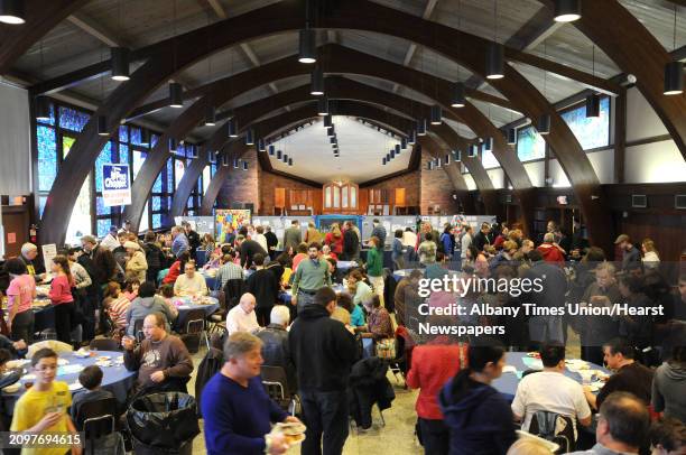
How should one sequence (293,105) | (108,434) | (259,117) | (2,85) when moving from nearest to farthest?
(108,434) < (2,85) < (259,117) < (293,105)

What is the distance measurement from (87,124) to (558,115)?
31.5 ft

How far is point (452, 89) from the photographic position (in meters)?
14.5

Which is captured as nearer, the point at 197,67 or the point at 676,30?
the point at 676,30

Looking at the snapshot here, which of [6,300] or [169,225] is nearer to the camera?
[6,300]

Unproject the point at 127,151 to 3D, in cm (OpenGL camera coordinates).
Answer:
(-648, 227, -1781)

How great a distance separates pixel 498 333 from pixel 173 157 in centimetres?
1896

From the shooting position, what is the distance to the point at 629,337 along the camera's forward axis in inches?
209

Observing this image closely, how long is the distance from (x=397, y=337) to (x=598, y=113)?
23.7 feet

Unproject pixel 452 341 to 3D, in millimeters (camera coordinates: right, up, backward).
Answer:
(740, -770, -4016)

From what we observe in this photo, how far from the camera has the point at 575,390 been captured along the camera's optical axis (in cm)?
358

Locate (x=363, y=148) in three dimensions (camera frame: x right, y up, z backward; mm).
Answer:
(952, 3627, -27234)

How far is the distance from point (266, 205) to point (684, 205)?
69.9ft

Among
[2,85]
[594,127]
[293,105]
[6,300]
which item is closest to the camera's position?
[6,300]

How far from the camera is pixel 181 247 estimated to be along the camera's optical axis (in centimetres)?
1201

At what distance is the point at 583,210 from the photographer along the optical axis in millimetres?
12297

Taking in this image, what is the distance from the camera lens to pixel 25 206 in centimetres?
1171

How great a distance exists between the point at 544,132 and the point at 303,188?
19.2m

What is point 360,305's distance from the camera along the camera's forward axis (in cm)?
714

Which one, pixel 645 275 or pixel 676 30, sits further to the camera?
pixel 676 30

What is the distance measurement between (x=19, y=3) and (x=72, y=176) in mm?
7522

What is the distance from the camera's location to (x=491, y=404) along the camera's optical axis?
278 cm

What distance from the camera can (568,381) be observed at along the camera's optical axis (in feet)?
11.8
